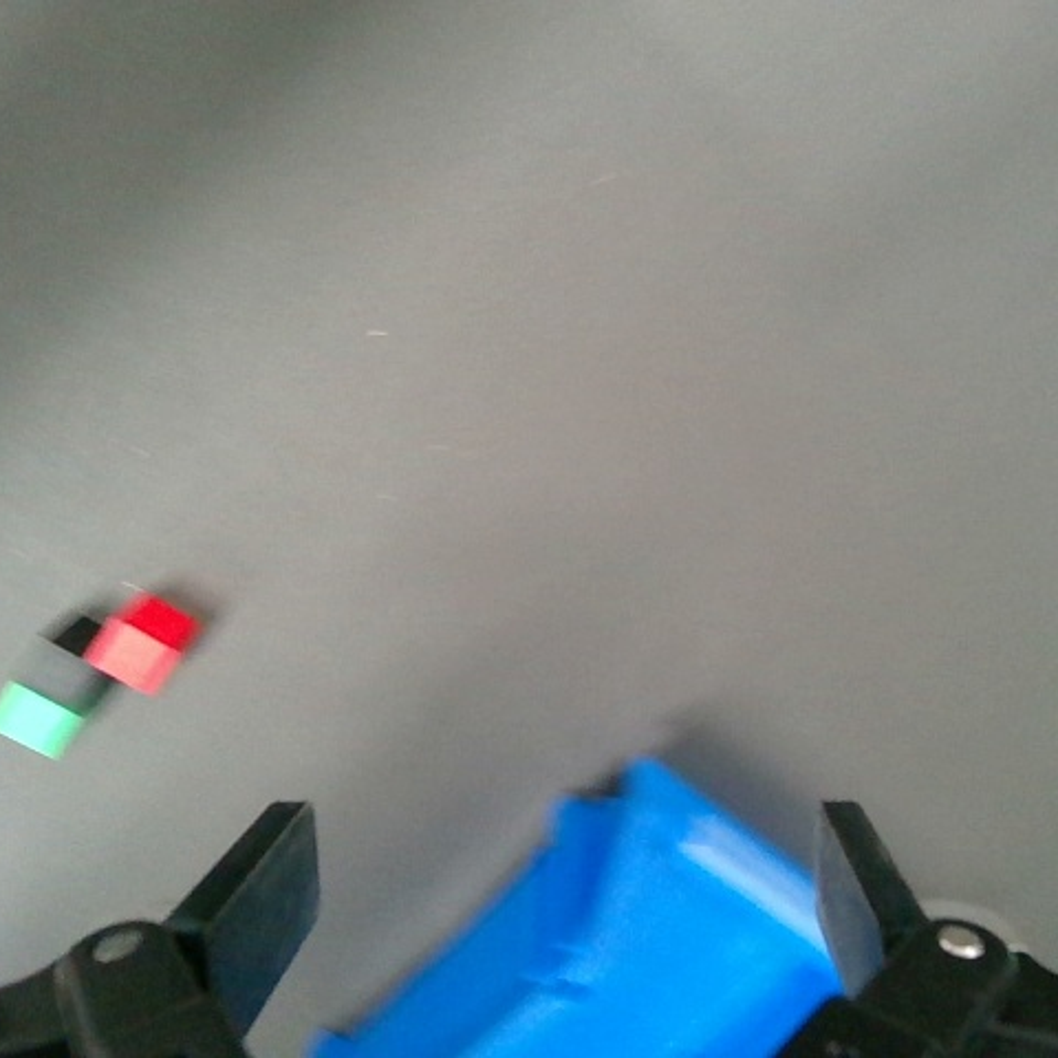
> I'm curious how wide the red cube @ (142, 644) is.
About 1.7 inches
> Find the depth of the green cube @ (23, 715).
About 19.5 inches
